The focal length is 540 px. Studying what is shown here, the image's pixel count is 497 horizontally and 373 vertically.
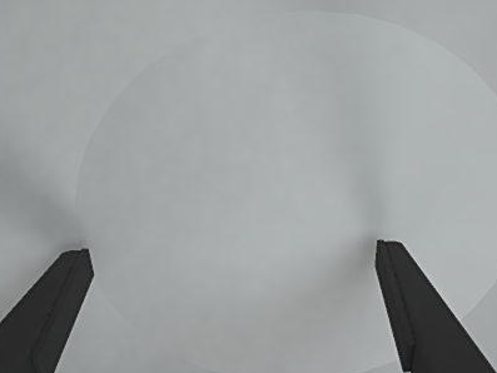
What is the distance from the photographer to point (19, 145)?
0.407 feet

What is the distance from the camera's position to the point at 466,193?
13.5 cm

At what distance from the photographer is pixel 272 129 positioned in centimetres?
12.6

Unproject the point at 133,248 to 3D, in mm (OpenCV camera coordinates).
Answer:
(-30, 16, 146)

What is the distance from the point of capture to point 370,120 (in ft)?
0.409

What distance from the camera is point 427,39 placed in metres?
0.113

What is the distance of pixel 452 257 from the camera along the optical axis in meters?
0.147

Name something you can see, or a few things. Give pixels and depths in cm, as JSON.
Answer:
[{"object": "plate", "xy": [295, 120], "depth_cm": 12.5}]

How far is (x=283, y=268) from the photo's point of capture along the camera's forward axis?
5.87 inches

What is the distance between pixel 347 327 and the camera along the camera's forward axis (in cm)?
16.1
